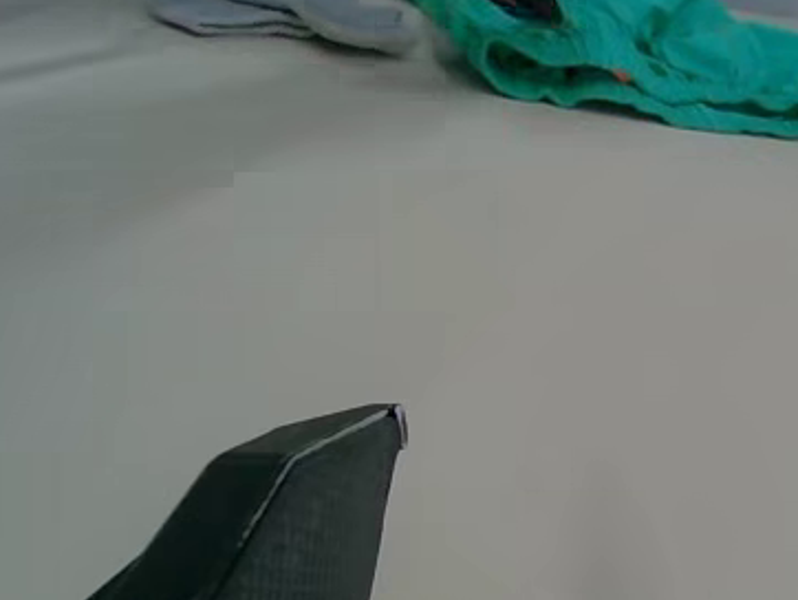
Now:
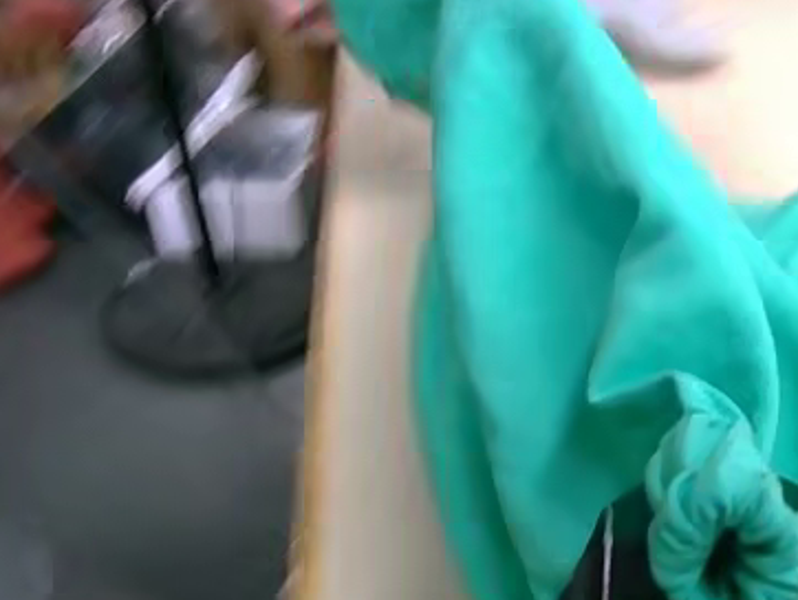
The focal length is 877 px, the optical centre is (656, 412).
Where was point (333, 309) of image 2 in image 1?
out of view
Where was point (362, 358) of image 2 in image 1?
out of view
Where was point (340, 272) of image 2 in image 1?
out of view
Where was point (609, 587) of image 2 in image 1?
on the gripper
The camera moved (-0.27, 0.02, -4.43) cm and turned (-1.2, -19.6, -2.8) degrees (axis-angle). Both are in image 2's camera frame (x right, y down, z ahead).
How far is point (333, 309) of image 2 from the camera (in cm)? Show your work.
Match in image 1: out of view, so can't triangulate
Depth ~ 28.2 cm
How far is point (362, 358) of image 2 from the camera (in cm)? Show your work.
Match in image 1: out of view, so can't triangulate
Depth ~ 26.7 cm
